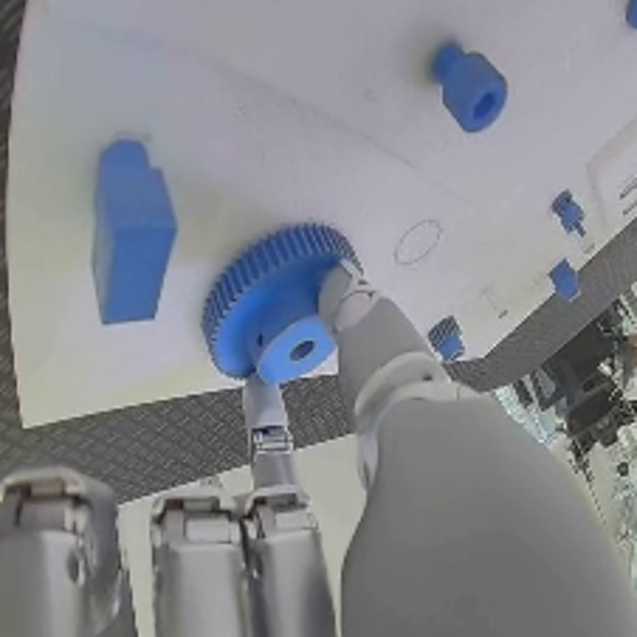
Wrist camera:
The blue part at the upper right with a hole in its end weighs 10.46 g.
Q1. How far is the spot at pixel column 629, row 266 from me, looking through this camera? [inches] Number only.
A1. 17.1

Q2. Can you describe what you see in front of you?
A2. My metallic grey fingers are holding a blue toothed part with a hub and a hole in it. Around it, several other blue parts sit on a white surface, including a tall block on the left. A dark textured surface shows past the white one's edge, with some clutter at the far right.

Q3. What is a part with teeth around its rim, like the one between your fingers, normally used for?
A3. Transmitting rotation between machine parts.

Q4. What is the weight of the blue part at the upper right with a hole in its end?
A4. 10.46 g

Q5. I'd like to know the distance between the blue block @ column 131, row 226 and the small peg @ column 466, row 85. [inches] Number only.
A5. 2.8

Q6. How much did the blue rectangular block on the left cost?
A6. I can't tell from the photo.

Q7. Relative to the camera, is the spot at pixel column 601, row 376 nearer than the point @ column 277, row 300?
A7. no

